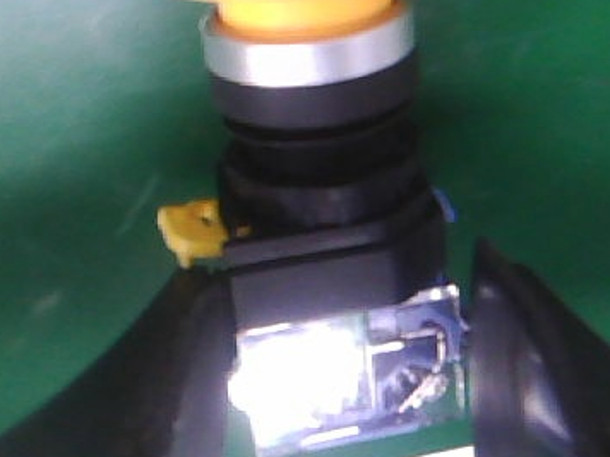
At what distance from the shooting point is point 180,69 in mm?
131

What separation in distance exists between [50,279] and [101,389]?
61 mm

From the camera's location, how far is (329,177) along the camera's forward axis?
0.369ft

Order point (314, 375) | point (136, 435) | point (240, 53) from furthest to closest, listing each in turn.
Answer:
1. point (314, 375)
2. point (240, 53)
3. point (136, 435)

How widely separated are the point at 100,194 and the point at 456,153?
0.059 m

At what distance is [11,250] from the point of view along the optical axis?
0.466 feet

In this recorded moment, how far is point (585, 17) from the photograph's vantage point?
12.9 centimetres

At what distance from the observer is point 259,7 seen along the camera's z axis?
10.4 centimetres

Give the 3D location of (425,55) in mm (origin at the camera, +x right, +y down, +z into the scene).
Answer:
(19, -27, 130)

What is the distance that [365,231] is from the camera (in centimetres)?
11.3

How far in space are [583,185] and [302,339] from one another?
0.057 metres

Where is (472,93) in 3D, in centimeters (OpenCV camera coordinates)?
(2.7, -2.2, 13.3)

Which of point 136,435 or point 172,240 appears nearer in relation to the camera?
point 136,435

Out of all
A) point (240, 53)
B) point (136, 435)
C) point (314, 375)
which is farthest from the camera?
point (314, 375)

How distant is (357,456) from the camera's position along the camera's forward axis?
17.0 centimetres

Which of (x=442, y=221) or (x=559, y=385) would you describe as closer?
(x=559, y=385)

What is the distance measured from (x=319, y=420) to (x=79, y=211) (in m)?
0.051

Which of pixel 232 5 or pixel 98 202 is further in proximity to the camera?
pixel 98 202

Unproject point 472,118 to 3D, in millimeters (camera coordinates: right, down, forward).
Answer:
(27, -18, 136)

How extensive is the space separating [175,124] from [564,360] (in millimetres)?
72

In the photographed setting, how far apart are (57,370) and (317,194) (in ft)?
0.225

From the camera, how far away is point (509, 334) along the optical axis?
106 millimetres

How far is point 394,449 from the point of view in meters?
0.171
